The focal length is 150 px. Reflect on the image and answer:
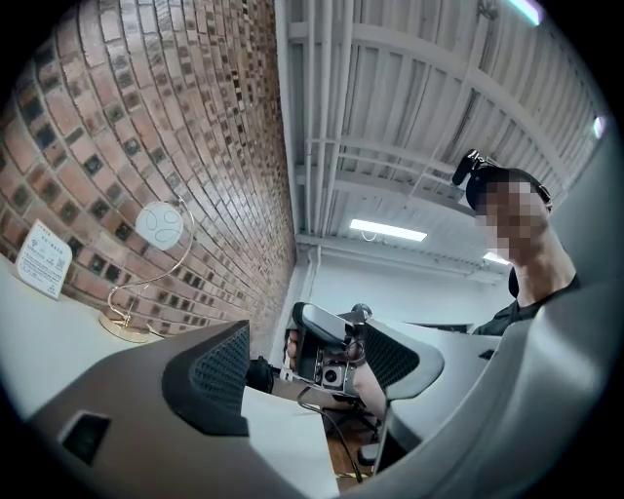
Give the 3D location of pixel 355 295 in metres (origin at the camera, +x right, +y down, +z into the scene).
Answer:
(0.967, 1.028, 2.816)

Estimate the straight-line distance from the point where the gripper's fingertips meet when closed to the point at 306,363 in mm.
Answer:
125

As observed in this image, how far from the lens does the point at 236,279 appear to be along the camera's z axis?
961 mm

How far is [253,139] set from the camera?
0.787m

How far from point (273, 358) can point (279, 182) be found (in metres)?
2.823

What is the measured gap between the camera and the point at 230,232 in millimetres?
809

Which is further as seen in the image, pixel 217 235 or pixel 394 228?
pixel 394 228

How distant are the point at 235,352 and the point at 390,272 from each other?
11.775 ft

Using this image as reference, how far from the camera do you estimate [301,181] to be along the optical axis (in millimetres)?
1972

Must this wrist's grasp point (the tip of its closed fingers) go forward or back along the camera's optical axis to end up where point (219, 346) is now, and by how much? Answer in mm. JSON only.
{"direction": "back", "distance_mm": 58}

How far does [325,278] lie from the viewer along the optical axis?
2996 mm

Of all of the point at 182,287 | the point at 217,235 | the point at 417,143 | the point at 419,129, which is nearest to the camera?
the point at 182,287

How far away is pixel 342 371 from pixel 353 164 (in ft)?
7.368

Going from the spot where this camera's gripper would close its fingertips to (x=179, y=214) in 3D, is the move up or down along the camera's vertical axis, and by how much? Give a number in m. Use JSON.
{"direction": "up", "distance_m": 0.137}

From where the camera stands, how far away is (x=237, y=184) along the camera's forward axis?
2.528 ft

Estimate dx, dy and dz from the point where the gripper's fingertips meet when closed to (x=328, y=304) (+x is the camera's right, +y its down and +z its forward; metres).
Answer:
(0.390, 1.104, 2.620)

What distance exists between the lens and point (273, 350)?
7.622 ft

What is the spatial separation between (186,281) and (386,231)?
233.3 cm

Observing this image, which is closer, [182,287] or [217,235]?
[182,287]

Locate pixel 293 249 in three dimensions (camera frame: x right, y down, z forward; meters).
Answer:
(-0.262, 0.075, 2.821)

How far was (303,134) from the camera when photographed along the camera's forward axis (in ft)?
5.456

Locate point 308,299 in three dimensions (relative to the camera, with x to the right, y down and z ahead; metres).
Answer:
(0.019, 1.029, 2.672)

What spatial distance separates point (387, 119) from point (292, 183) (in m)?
1.392

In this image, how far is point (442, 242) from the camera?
2568 millimetres

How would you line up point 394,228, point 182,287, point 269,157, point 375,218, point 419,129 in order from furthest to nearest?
point 375,218, point 394,228, point 419,129, point 269,157, point 182,287

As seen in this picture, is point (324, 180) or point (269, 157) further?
point (324, 180)

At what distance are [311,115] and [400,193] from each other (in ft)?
4.978
